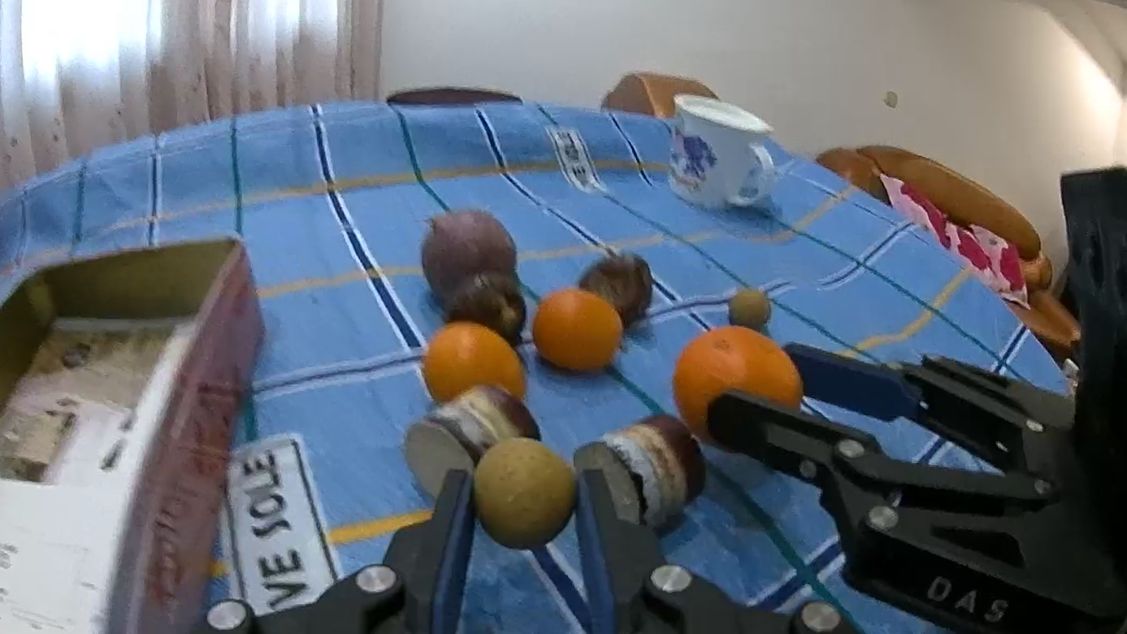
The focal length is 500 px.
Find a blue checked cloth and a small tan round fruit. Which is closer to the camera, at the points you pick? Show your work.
Blue checked cloth: at (701, 227), depth ≈ 39.4 cm
Small tan round fruit: at (525, 492), depth ≈ 10.8 cm
Comparison: 10.8 < 39.4
Closer to the camera: small tan round fruit
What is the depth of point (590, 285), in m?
0.25
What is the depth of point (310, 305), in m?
0.24
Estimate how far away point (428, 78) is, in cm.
224.0
